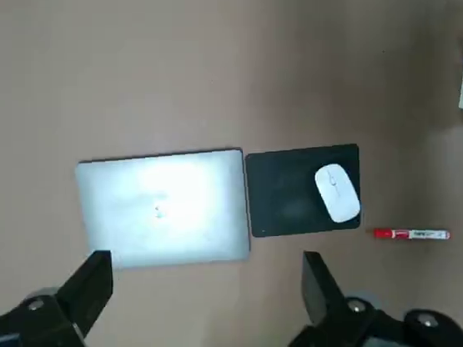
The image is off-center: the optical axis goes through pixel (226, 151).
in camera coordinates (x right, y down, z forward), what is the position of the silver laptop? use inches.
(-4.1, 4.3, 23.6)
